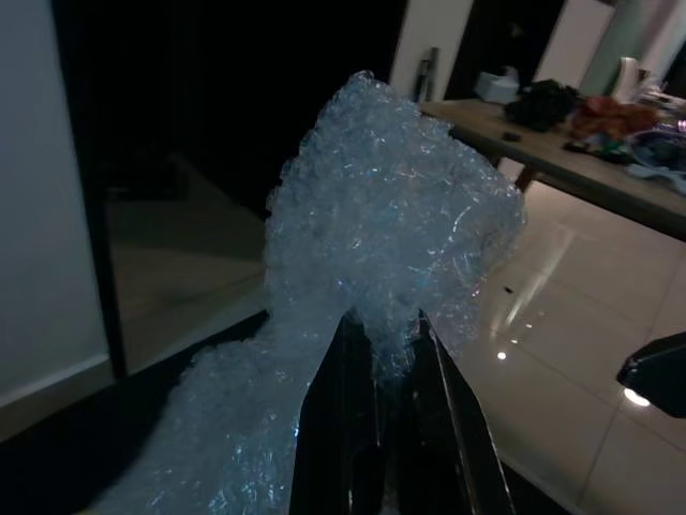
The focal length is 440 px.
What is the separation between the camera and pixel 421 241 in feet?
0.366

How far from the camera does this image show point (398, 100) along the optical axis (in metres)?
0.143

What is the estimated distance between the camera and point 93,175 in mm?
818

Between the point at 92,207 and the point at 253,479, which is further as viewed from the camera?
the point at 92,207

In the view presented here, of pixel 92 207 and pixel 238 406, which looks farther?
pixel 92 207

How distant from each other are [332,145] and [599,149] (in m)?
0.930

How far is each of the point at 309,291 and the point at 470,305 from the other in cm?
4.4

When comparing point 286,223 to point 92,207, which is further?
point 92,207

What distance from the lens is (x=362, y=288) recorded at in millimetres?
106

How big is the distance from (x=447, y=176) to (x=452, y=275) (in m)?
0.031

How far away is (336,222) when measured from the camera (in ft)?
0.400

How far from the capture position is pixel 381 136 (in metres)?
0.132

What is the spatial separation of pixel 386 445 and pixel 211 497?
0.194 feet

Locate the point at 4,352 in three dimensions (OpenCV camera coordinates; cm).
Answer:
(-64.8, 18.1, 82.3)

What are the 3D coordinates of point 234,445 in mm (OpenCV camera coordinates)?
(-29, 49, 112)

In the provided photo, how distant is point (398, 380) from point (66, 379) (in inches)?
43.02

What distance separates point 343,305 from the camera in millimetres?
110

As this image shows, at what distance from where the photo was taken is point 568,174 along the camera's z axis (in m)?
0.811

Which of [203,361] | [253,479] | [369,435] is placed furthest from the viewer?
[203,361]

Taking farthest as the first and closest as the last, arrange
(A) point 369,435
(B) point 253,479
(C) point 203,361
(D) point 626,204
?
(D) point 626,204 > (C) point 203,361 > (B) point 253,479 > (A) point 369,435

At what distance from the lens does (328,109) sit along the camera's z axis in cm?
14.6

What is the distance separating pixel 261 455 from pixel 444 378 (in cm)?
5.5

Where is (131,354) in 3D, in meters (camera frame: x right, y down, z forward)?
(-0.560, 0.254, 1.129)
